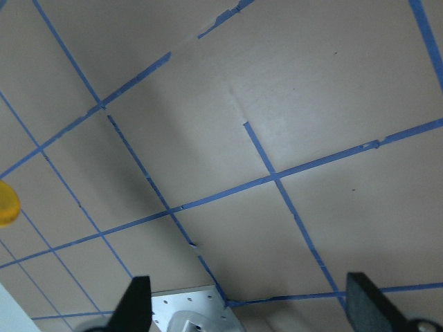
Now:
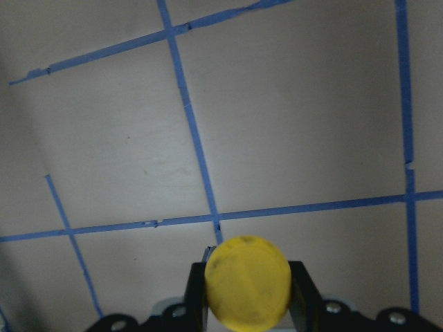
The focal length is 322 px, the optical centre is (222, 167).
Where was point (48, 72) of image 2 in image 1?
[238, 10]
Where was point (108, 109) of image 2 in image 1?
[309, 27]
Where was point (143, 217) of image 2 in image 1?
[360, 140]
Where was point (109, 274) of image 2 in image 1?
[322, 213]
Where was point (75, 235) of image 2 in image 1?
[281, 179]
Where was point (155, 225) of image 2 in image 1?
[376, 146]
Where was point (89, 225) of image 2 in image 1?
[296, 165]
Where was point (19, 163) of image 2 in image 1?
[215, 119]
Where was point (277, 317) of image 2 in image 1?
moved
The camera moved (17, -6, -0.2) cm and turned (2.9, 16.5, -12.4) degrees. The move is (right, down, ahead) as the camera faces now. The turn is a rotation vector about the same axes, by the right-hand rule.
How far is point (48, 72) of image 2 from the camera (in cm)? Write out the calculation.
Match in image 1: (238, 10)
Lens distortion: small
Without the rotation = (238, 10) rotated by (-2.9, -16.5, 12.4) degrees = (177, 25)
Disparity in x = 177 − 48 = 129 px
Pixels from centre = 177 − 222 = -45 px
Depth = (focal length × move right − pixels from centre × move ahead) / disparity = (322 × 17 − (-45) × (-0.2)) / 129 = (5474 − 9) / 129 = 5465 / 129 = 42.4 cm
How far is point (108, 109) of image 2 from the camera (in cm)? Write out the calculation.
Match in image 1: (309, 27)
Lens distortion: small
Without the rotation = (309, 27) rotated by (-2.9, -16.5, 12.4) degrees = (238, 63)
Disparity in x = 238 − 108 = 130 px
Pixels from centre = 238 − 222 = 16 px
Depth = (focal length × move right − pixels from centre × move ahead) / disparity = (322 × 17 − 16 × (-0.2)) / 130 = (5474 − (-3.2)) / 130 = 5477.2 / 130 = 42.1 cm
